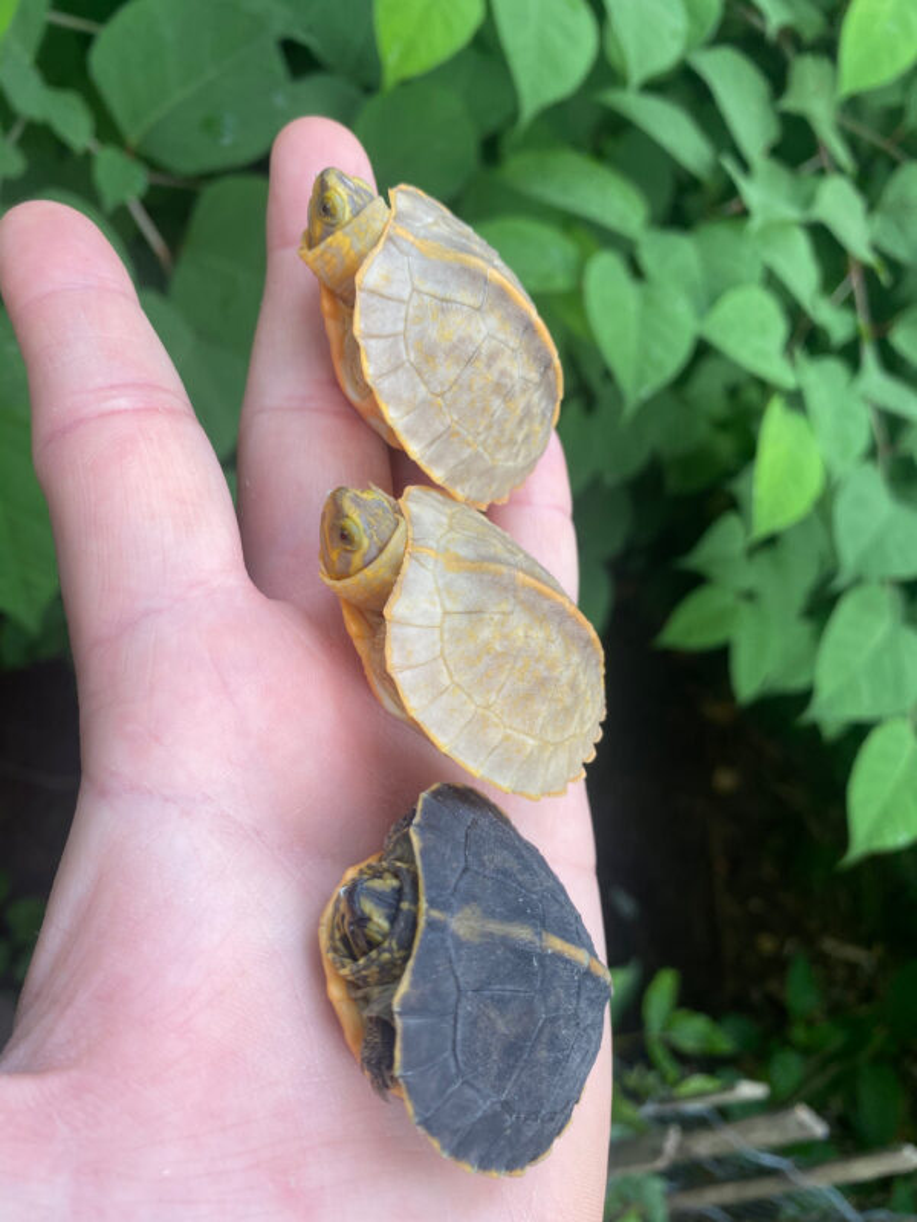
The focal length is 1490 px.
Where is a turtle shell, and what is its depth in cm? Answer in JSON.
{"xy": [491, 990], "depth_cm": 15.8}
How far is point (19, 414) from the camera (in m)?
0.170
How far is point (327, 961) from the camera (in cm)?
15.5
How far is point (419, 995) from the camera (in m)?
0.155
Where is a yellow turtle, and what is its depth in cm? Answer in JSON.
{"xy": [431, 335], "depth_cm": 18.6}
